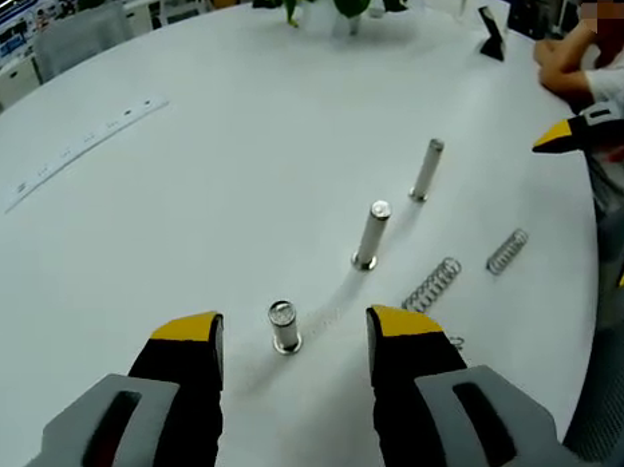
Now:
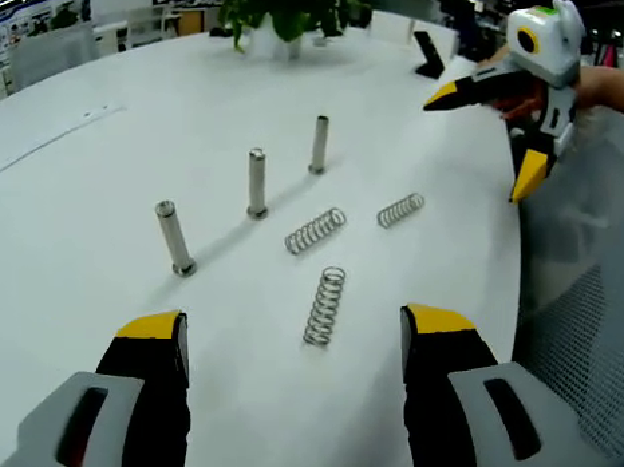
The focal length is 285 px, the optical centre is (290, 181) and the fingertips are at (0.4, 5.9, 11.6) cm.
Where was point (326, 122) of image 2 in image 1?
[439, 149]
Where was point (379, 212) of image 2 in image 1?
[489, 257]
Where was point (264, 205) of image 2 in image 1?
[373, 255]
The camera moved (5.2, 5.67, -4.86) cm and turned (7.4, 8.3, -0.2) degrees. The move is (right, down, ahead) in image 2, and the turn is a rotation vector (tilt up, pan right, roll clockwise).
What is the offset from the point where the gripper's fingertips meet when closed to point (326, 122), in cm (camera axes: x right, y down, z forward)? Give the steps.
Match in image 1: (439, 149)
Lens distortion: large, but it has little effect on this depth
Corrected for the turn = (439, 149) rotated by (-7.4, -8.3, 0.2) degrees = (389, 187)
Disparity in y = 187 - 122 = 65 px
Pixels from centre = 187 - 181 = 6 px
Depth = (focal length * move down - pixels from centre * move ahead) / disparity = (285 * 5.67 - 6 * (-4.86)) / 65 = (1615.95 - (-29.16)) / 65 = 1645.11 / 65 = 25.3 cm
Right of the camera = (x - centre x) * depth / focal length = (326 - 290) * 25.3 / 285 = 3.2 cm
Down from the camera = (y - centre y) * depth / focal length = (122 - 181) * 25.3 / 285 = -5.2 cm
From the fingertips = (right, down, depth) - fingertips = (3.2, -5.2, 25.3) - (0.4, 5.9, 11.6) = (2.8, -11.1, 13.7) cm
Between the fingers? no
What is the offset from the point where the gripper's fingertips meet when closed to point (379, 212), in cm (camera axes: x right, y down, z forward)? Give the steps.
Match in image 1: (489, 257)
Lens distortion: too large to triangulate
Estimated depth: about 23.7 cm
Right of the camera: about 7.7 cm
Down from the camera: about 2.6 cm
From the fingertips = (right, down, depth) - fingertips = (7.7, 2.6, 23.7) - (0.4, 5.9, 11.6) = (7.3, -3.3, 12.1) cm
Between the fingers? no
